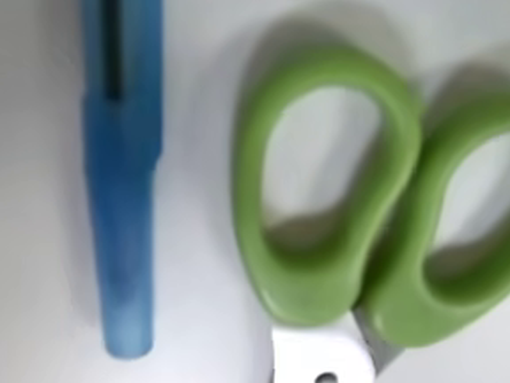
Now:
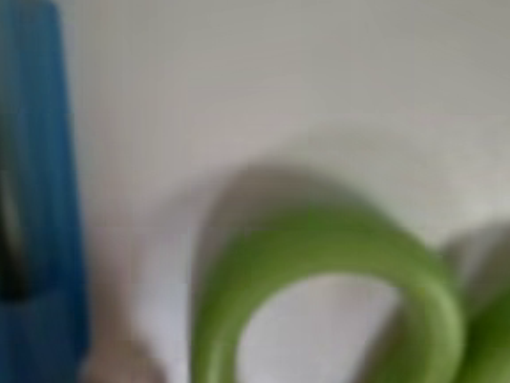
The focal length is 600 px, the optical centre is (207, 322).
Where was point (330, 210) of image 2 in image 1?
[331, 49]
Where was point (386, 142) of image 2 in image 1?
[369, 1]
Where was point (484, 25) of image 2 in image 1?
out of view
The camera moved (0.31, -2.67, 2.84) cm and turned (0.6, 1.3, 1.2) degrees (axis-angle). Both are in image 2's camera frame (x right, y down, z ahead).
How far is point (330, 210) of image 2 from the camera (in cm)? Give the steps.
Same point in image 1: (331, 49)
Lens distortion: small
With the camera's turn undone = (331, 49) rotated by (-0.6, -1.3, -1.2) degrees = (311, 55)
Disparity in y = 55 - 210 = -155 px
Pixels from centre = 55 - 322 = -267 px
Depth = (focal length * move down - pixels from centre * move ahead) / disparity = (600 * (-2.67) - (-267) * 2.84) / (-155) = (-1602 - (-758.28)) / (-155) = -843.72 / (-155) = 5.4 cm
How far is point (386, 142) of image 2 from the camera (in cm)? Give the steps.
Same point in image 1: (369, 1)
Lens distortion: small
With the camera's turn undone = (369, 1) rotated by (-0.6, -1.3, -1.2) degrees = (347, 8)
Disparity in y = 8 - 142 = -134 px
Pixels from centre = 8 - 322 = -314 px
Depth = (focal length * move down - pixels from centre * move ahead) / disparity = (600 * (-2.67) - (-314) * 2.84) / (-134) = (-1602 - (-891.76)) / (-134) = -710.24 / (-134) = 5.3 cm
